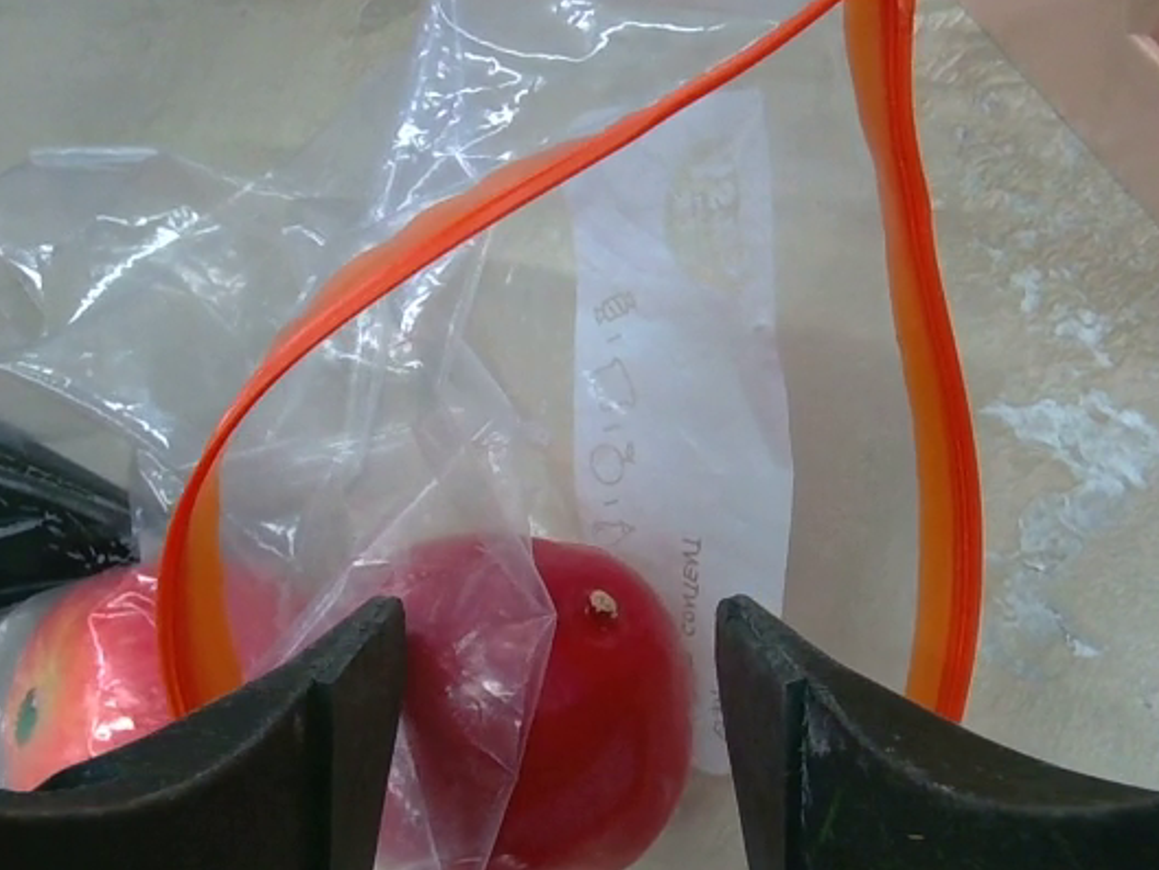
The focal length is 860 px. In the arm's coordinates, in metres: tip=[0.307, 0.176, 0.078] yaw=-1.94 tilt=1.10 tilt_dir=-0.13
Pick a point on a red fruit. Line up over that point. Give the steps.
Red fruit: at (599, 785)
Going straight down, the gripper lands at: (563, 613)
Offset right in the picture ≈ 0.003 m
Offset up in the picture ≈ -0.030 m
Picture right, in the arm's axes = (cos(yaw), sin(yaw)) = (cos(-1.94), sin(-1.94)) = (-0.361, -0.933)
Picture up, in the arm's axes = (-sin(yaw), cos(yaw)) = (0.933, -0.361)
Move = offset right × picture right + offset up × picture up = 0.003 × (-0.361, -0.933) + (-0.030) × (0.933, -0.361) = (-0.029, 0.008) m
Target = tip + move = (0.307, 0.176) + (-0.029, 0.008) = (0.278, 0.184) m
Distance to move = √((-0.029)² + 0.008²) = 0.030 m
Lined up to begin with (within 0.02 m)? 0.030 ≥ 0.02, so no
